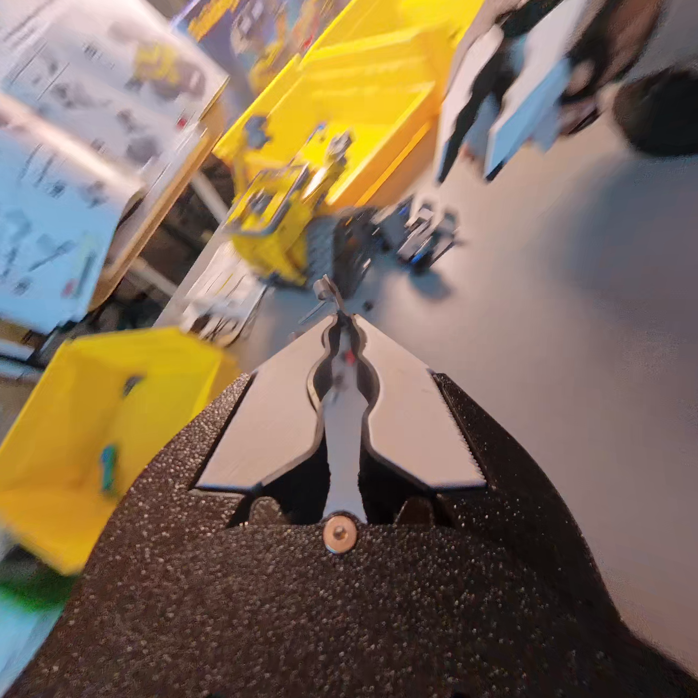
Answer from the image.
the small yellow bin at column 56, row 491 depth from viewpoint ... 39.6 centimetres
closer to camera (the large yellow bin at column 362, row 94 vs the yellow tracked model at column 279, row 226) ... the yellow tracked model
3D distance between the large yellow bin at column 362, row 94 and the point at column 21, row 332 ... 408.2 centimetres
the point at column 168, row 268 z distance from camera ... 232.6 centimetres
